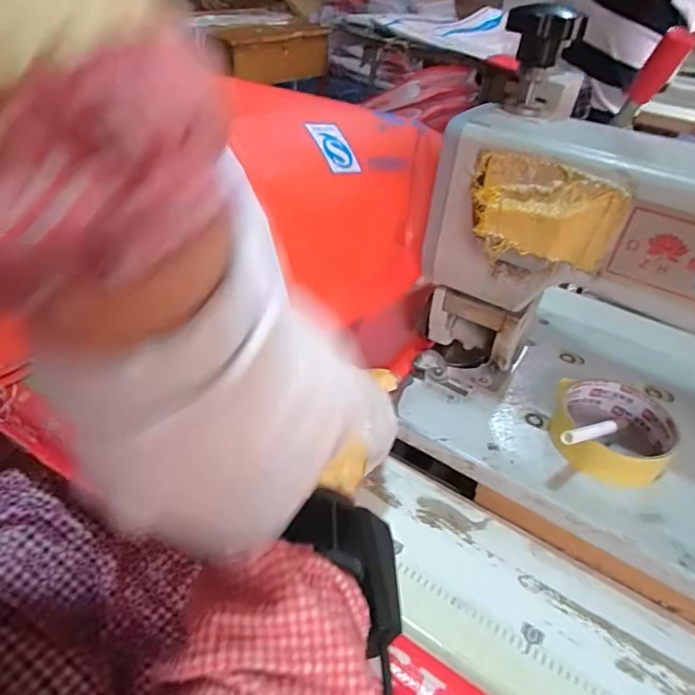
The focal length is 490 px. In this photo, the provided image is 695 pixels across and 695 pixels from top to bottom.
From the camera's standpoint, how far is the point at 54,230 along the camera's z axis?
0.07m

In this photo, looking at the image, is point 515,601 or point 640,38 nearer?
point 515,601

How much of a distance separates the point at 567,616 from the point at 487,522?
76mm

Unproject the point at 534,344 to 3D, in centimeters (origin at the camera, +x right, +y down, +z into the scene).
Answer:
(17.8, -0.3, 46.5)

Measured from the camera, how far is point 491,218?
307mm

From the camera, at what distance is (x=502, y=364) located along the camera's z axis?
39.2cm

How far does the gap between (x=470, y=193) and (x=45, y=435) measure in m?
0.38

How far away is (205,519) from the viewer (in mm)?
138

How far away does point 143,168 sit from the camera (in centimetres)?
8.2

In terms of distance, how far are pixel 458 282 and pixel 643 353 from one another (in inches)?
9.09

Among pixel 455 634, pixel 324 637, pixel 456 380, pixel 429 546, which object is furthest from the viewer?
pixel 456 380

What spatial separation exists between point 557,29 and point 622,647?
0.38m

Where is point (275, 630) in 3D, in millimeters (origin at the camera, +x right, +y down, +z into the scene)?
(-26, 101, 175)

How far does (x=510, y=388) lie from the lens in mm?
411

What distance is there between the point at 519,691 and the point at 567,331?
0.32 m

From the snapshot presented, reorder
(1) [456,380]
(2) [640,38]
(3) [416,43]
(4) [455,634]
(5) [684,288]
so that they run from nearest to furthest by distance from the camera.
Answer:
(5) [684,288]
(4) [455,634]
(1) [456,380]
(2) [640,38]
(3) [416,43]

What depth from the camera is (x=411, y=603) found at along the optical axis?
0.32 meters

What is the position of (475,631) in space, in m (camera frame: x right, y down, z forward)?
(0.080, 0.179, 0.308)

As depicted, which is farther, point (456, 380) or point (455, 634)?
point (456, 380)

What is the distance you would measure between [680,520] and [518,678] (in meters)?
0.15

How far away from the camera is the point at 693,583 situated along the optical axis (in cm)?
29.2

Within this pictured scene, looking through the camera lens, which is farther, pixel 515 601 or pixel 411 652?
pixel 515 601

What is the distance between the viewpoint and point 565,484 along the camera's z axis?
1.109 feet
